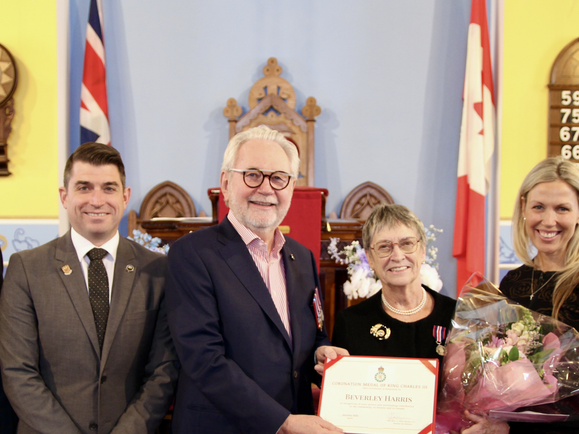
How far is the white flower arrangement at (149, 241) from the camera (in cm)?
350.6
